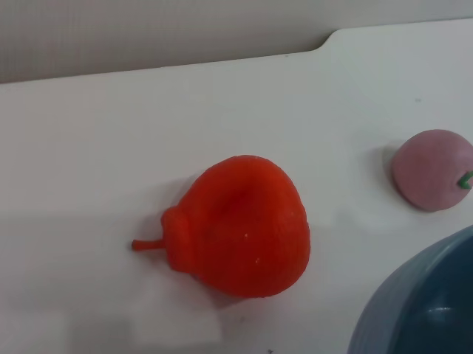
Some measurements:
need width of the red pear-shaped toy fruit
A) 0.14m
B) 0.08m
B

Find the depth of the red pear-shaped toy fruit.
A) 0.14m
B) 0.24m
C) 0.05m
D) 0.08m
B

